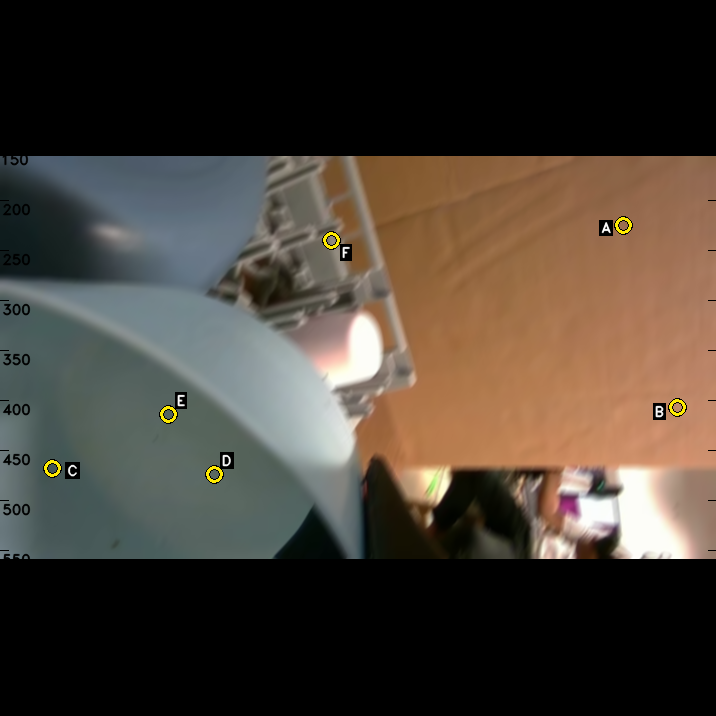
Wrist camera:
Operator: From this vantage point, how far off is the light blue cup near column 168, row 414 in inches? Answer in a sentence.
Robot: The estimated depth of the light blue cup near column 168, row 414 from the camera is 5.2in.
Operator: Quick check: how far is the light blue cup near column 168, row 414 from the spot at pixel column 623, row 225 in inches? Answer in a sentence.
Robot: The spot at pixel column 623, row 225 lies at a distance from the light blue cup near column 168, row 414 of about 18.0in.
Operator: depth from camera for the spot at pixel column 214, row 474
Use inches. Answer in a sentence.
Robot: The camera's distance to the spot at pixel column 214, row 474 comes out to 5.5in.
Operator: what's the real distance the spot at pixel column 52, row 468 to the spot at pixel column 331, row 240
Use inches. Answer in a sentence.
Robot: The 3D distance between the spot at pixel column 52, row 468 and the spot at pixel column 331, row 240 comes to 12.5in.
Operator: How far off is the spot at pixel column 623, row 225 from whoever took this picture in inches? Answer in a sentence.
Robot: In camera coordinates, the spot at pixel column 623, row 225 has a depth of 14.9in.
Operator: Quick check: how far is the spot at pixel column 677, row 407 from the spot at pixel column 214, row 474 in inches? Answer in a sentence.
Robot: The vector from the spot at pixel column 677, row 407 to the spot at pixel column 214, row 474 has a length of 21.3in.
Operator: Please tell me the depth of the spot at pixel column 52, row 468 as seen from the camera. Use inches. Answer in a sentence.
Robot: In this image, the depth of the spot at pixel column 52, row 468 is roughly 5.1in.
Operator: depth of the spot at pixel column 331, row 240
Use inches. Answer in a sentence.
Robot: The camera's distance to the spot at pixel column 331, row 240 comes out to 15.3in.
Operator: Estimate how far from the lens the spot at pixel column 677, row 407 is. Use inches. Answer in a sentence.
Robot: The camera sees the spot at pixel column 677, row 407 at a depth of 17.3in.
